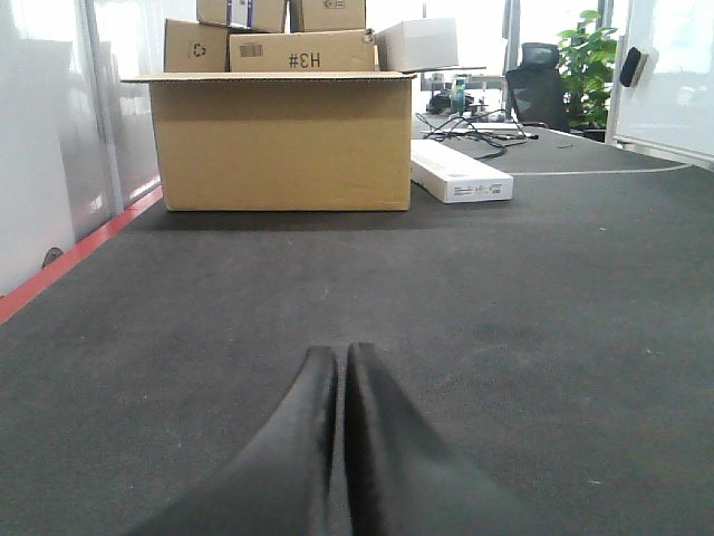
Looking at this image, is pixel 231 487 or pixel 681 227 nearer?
pixel 231 487

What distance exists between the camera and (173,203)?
39.84 inches

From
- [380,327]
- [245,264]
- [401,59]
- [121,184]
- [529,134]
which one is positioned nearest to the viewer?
[380,327]

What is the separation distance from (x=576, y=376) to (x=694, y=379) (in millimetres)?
96

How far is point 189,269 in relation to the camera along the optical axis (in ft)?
2.414

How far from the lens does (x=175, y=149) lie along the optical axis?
977 millimetres

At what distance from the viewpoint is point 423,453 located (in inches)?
3.00

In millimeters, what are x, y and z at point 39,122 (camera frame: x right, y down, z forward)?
(-459, -180, 824)

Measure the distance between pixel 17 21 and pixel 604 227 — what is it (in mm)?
931

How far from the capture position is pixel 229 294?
2.144 ft

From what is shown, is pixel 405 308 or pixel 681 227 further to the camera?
pixel 681 227

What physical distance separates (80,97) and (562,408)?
906mm

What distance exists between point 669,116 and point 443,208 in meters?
0.897

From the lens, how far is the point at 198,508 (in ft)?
0.202

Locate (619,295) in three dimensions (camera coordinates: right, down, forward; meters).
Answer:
(0.312, 0.060, 0.638)

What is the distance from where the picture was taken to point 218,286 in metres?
0.677

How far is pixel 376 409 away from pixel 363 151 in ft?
2.973

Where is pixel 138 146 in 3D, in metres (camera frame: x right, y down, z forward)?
(-0.458, -0.211, 1.212)

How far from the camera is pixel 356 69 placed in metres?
0.950

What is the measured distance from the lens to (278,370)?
1.600ft

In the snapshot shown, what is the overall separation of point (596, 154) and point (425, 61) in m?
0.938

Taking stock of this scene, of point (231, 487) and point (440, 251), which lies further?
point (440, 251)

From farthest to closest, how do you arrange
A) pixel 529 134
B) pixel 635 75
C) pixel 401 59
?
pixel 529 134 > pixel 635 75 > pixel 401 59
